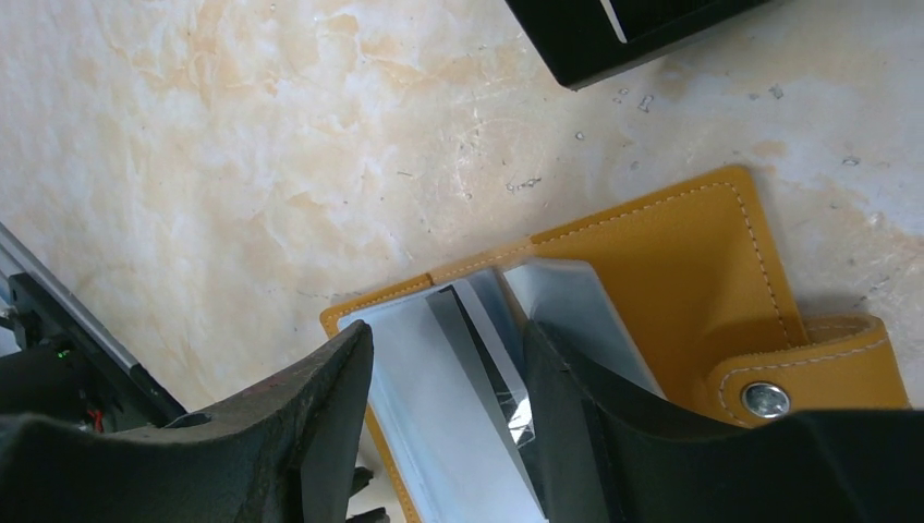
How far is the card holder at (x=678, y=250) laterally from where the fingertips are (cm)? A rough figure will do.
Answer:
6 to the right
